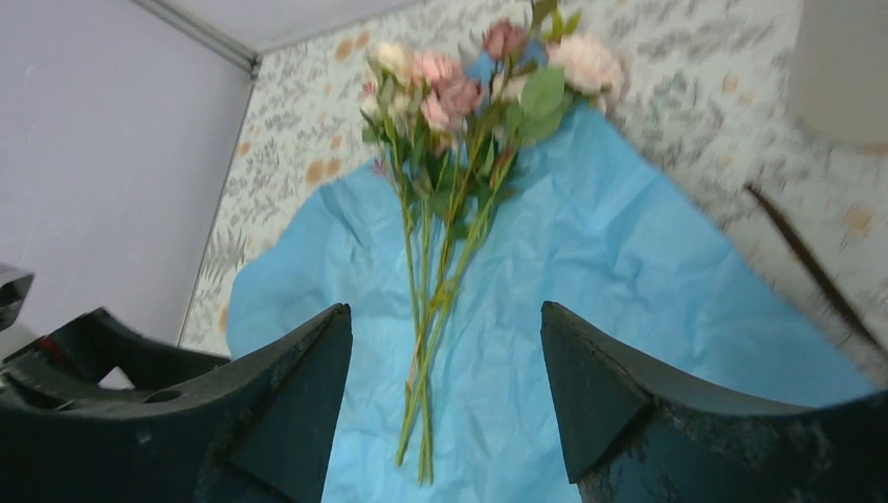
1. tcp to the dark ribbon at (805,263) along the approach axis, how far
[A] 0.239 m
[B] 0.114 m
[B]
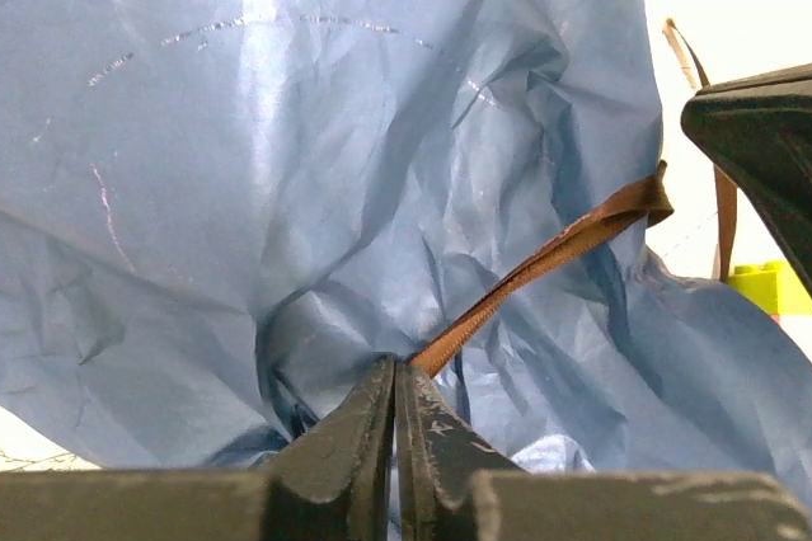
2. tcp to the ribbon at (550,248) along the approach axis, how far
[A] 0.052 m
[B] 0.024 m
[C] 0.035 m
[C]
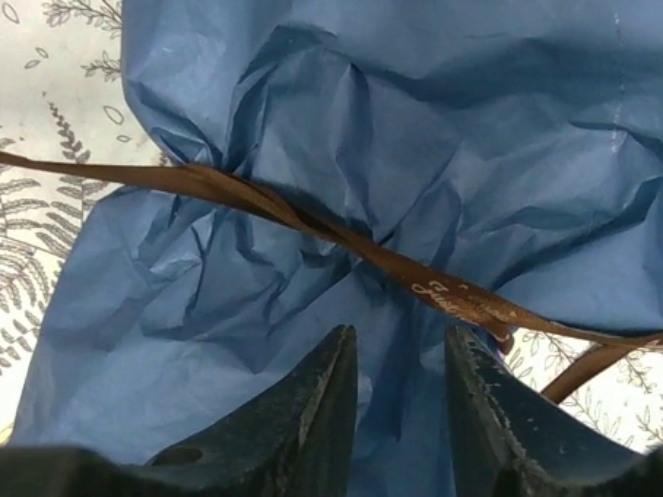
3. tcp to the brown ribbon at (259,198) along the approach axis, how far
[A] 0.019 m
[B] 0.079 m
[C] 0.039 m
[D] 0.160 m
[C]
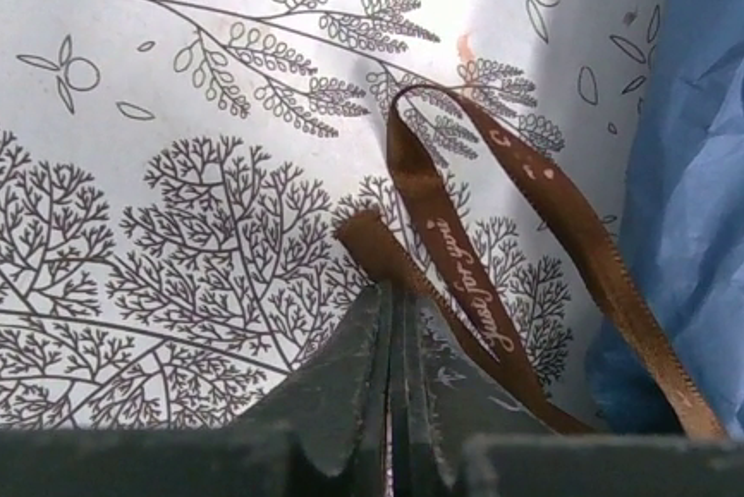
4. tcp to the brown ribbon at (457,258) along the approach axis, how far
0.013 m
